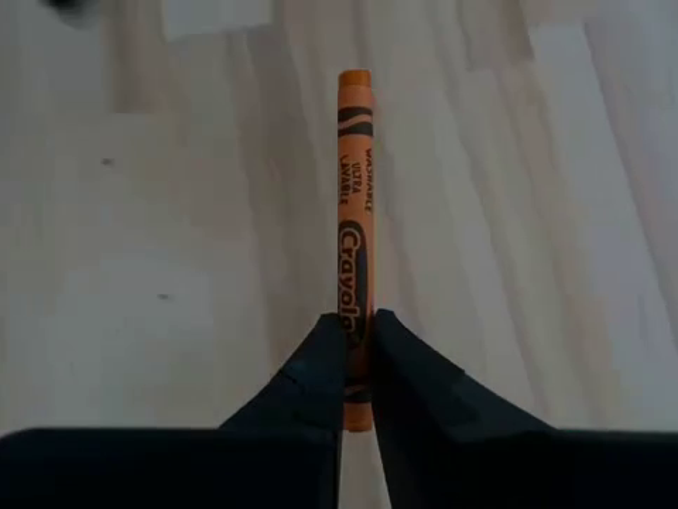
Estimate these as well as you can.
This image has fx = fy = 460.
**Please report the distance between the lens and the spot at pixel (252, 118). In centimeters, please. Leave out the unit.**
16.9

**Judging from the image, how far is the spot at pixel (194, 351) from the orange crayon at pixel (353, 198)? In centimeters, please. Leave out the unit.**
8.8

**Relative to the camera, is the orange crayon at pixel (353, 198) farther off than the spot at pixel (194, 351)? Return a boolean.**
false

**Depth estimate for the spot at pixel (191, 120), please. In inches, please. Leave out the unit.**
6.5

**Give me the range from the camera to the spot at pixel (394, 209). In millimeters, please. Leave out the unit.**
170

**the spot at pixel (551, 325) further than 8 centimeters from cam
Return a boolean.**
true

